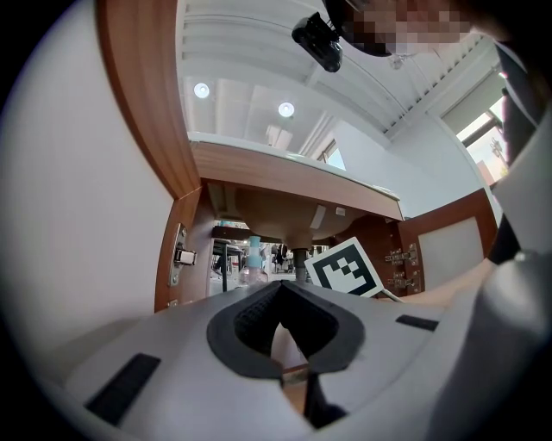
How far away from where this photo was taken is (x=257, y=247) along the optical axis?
220 mm

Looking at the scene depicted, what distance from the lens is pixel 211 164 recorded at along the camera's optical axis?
165 mm

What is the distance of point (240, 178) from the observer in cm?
17.4

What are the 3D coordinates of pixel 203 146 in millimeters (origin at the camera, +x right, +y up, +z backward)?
(-113, 108, -169)

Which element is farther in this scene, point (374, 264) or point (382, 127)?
point (382, 127)

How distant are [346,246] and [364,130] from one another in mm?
2640

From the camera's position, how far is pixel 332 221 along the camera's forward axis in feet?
1.089

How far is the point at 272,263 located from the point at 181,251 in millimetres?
5942

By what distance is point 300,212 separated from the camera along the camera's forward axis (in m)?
0.298

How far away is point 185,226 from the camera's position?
0.124 metres

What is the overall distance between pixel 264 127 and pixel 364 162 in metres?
4.344

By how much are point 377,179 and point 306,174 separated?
9.640 feet

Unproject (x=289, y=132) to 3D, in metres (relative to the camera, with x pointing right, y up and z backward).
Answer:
(0.427, 3.337, -4.531)

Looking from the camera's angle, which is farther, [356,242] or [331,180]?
[331,180]

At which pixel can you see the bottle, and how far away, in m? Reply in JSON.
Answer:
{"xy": [252, 263], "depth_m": 0.206}

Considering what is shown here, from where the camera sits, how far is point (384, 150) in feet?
6.745

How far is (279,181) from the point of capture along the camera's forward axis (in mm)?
195

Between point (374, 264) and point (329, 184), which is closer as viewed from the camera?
point (329, 184)
